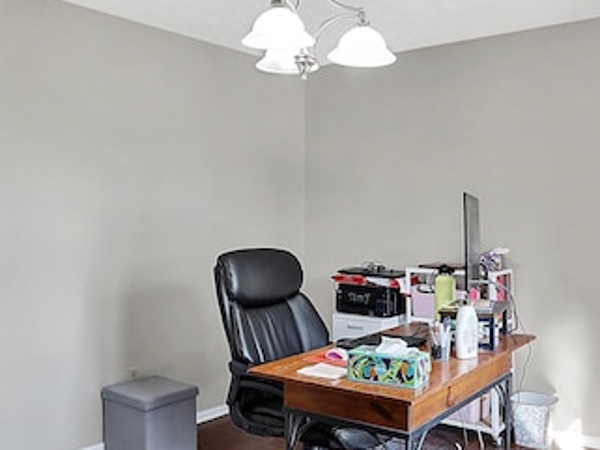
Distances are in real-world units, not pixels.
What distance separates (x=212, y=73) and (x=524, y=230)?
7.30 ft

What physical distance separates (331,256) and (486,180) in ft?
4.25

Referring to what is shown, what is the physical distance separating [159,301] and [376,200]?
1.67 meters

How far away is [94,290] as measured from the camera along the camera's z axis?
356 centimetres

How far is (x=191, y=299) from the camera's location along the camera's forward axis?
13.6 feet

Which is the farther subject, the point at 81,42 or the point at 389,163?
the point at 389,163

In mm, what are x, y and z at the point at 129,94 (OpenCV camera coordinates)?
(-993, -765, 3717)

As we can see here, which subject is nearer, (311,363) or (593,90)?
(311,363)

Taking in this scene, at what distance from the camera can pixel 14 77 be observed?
10.4 feet

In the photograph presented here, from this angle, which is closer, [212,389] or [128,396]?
[128,396]

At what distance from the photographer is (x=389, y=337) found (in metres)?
2.74

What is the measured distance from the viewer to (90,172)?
3523mm

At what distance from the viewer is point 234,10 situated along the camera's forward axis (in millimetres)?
3528

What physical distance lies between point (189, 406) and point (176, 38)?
2.21m

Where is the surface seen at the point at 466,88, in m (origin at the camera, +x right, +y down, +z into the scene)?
(1.07, -0.88, 4.17)

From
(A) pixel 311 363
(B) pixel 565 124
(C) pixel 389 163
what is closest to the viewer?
(A) pixel 311 363

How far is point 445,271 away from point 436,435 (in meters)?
1.06

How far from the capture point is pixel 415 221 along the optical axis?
4411mm

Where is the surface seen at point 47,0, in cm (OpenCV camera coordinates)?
(-131, -116, 328)

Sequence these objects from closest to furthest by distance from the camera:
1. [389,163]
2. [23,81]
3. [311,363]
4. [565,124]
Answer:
[311,363] < [23,81] < [565,124] < [389,163]

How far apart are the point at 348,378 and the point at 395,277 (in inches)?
67.6

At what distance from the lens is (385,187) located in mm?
4536

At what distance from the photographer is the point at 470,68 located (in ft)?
13.6
